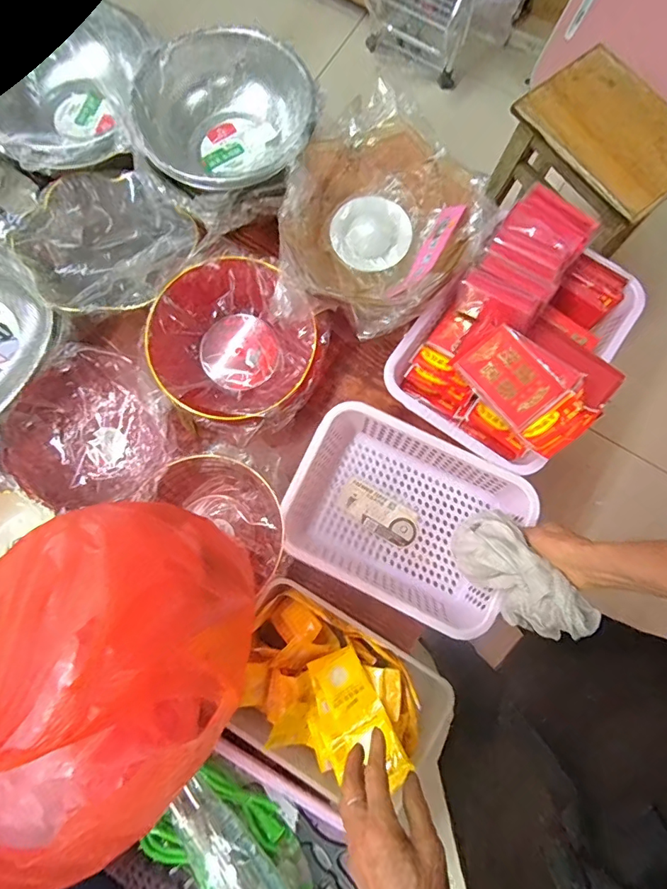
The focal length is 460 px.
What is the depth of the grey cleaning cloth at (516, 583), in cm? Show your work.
Edges: (464, 521), (577, 641)
True span ≈ 19.6 cm
Span in the image = sqrt((577 - 464)^2 + (641 - 521)^2) = 165 px
Depth = focal length * true span / span in the image = 460 * 19.6 / 165 = 54.6 cm
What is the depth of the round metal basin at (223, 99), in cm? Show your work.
Edges: (130, 109), (319, 109)
True span ≈ 27.5 cm
Span in the image = 319 - 130 = 189 px
Depth = focal length * true span / span in the image = 460 * 27.5 / 189 = 66.9 cm
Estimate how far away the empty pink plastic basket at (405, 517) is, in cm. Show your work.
Edges: (282, 499), (499, 603)
True span ≈ 33.6 cm
Span in the image = sqrt((499 - 282)^2 + (603 - 499)^2) = 241 px
Depth = focal length * true span / span in the image = 460 * 33.6 / 241 = 64.1 cm
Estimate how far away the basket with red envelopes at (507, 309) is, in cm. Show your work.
Edges: (594, 221), (426, 422)
True span ≈ 35.9 cm
Span in the image = sqrt((594 - 426)^2 + (422 - 221)^2) = 262 px
Depth = focal length * true span / span in the image = 460 * 35.9 / 262 = 63.0 cm
